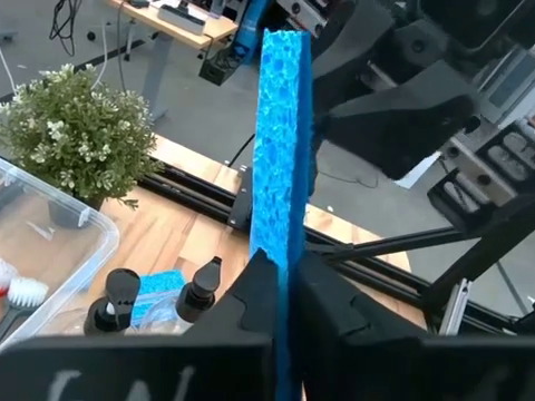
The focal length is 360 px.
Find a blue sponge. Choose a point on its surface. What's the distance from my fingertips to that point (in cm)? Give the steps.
Where the fingertips would meet: at (284, 267), depth ≈ 11.0 cm
Blue sponge: at (284, 115), depth ≈ 9.7 cm
Ahead = object depth − fingertip depth = 9.7 − 11.0 = -1.3 cm
Right of the fingertips ≈ -0.1 cm
Down from the fingertips ≈ -4.3 cm
Total distance = √(ahead² + right² + down²) = √((-1.3)² + (-0.1)² + (-4.3)²) = 4.5 cm
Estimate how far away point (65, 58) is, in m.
2.68
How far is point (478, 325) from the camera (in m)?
0.72
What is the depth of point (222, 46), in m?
2.02
